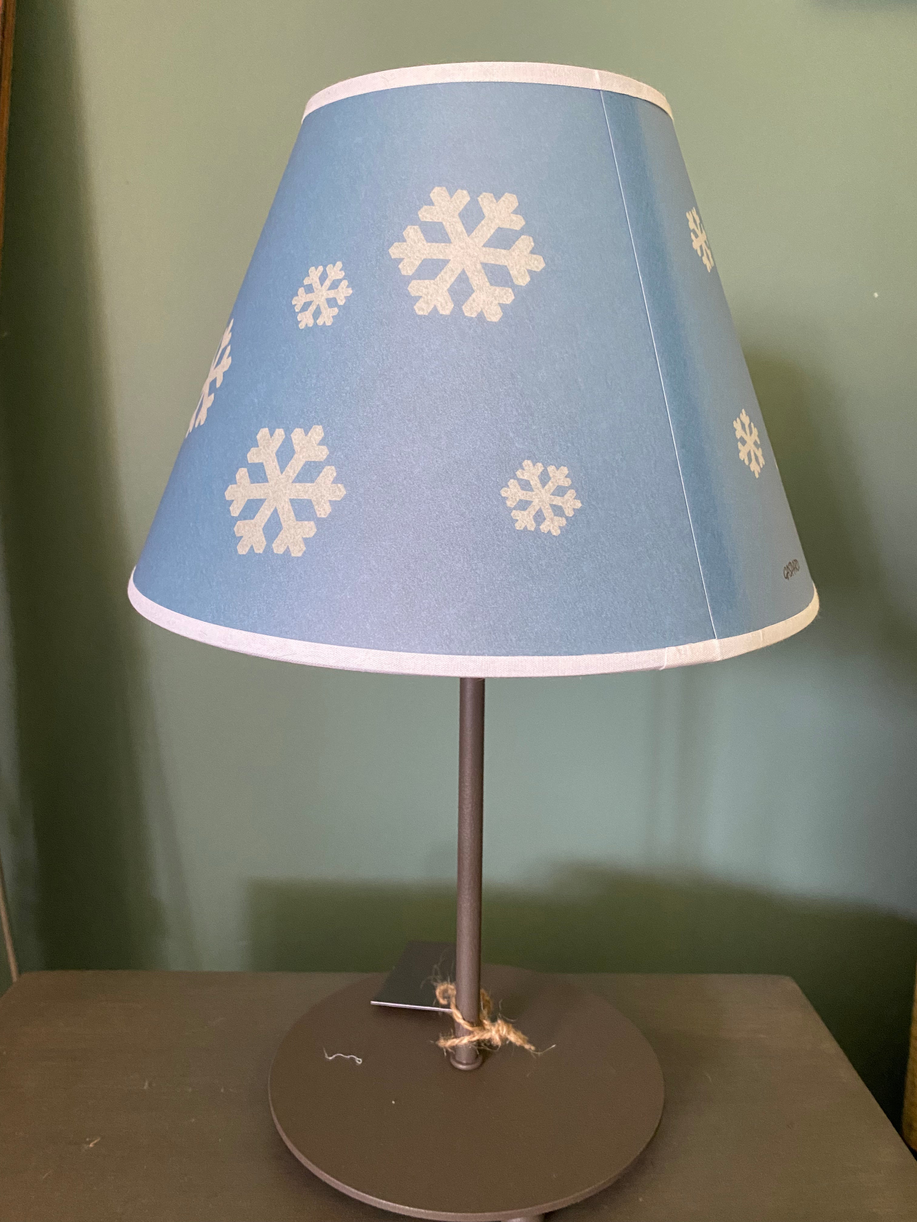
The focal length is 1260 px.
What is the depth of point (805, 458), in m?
0.842
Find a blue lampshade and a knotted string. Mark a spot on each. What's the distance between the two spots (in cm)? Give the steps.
Blue lampshade: pixel (482, 401), depth ~ 44.4 cm
Knotted string: pixel (483, 1025), depth ~ 64.9 cm
Gap in the image plane ~ 28.7 cm
Depth gap = 64.9 - 44.4 = 20.5 cm
Straight-line distance = sqrt(gap in the image plane**2 + depth gap**2) = sqrt(28.7**2 + 20.5**2) = 35.3 cm
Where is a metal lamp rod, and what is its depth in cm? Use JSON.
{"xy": [468, 863], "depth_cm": 62.6}
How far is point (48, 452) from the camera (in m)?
0.853
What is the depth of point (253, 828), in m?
0.912
